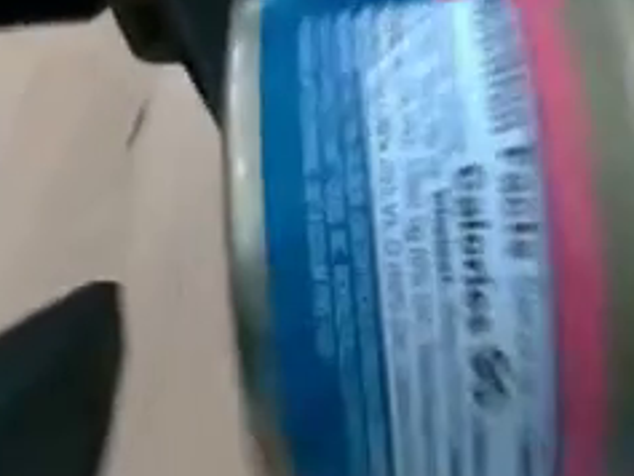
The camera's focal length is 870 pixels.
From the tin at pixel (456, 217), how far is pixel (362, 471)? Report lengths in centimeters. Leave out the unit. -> 2.8
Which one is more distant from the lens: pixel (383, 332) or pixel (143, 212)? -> pixel (143, 212)
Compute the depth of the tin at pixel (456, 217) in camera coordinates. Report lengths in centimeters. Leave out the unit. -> 8.8
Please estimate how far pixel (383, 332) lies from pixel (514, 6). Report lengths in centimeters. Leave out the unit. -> 3.7
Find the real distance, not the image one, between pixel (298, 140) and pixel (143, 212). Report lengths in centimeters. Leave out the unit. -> 22.2
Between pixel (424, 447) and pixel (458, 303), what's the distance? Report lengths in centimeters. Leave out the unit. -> 1.5
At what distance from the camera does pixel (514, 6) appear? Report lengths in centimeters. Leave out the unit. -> 9.2
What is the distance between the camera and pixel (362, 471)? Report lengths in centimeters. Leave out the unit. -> 9.1
